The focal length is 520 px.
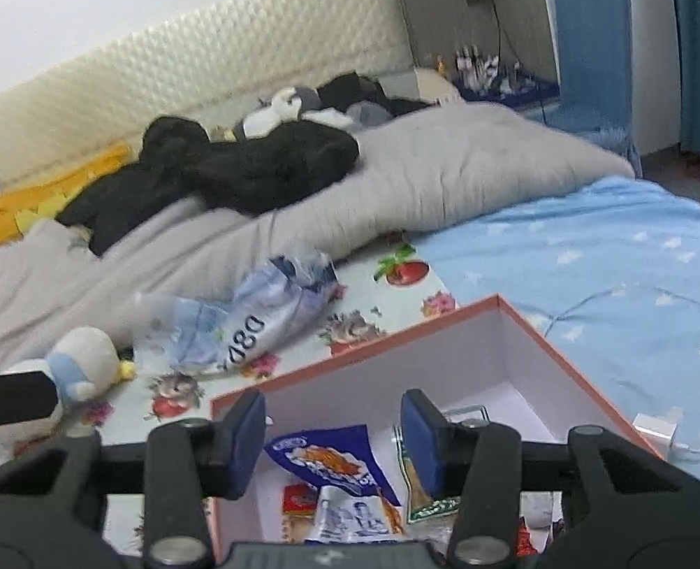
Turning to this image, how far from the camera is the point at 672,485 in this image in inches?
2.66

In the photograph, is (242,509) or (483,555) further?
(242,509)

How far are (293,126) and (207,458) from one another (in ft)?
3.67

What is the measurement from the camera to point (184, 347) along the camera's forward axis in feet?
2.42

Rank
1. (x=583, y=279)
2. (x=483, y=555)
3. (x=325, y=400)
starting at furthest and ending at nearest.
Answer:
1. (x=583, y=279)
2. (x=325, y=400)
3. (x=483, y=555)

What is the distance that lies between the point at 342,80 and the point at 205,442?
1780 mm

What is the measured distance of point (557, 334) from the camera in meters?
0.60

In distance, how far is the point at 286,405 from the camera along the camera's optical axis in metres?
0.50

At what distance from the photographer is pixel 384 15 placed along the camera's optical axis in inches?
74.23

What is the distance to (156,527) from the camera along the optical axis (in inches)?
2.39

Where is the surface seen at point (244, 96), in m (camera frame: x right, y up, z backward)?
(-0.407, 0.733, -1.904)

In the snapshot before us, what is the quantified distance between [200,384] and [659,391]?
1.874ft

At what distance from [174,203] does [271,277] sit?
0.43 meters

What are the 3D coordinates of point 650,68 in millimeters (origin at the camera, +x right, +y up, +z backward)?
(1308, 925, -1826)

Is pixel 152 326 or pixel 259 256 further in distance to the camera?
pixel 259 256

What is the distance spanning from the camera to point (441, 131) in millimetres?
1090

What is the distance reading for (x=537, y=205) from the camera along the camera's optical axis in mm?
839

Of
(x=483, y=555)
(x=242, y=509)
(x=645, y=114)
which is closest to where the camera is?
(x=483, y=555)

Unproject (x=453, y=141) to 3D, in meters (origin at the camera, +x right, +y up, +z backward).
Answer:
(0.209, 0.288, -1.008)

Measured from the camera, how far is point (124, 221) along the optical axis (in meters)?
1.02

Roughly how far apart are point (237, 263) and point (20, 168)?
159.0 cm

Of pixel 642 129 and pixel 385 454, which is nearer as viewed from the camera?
pixel 385 454

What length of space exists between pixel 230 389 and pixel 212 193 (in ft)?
1.60
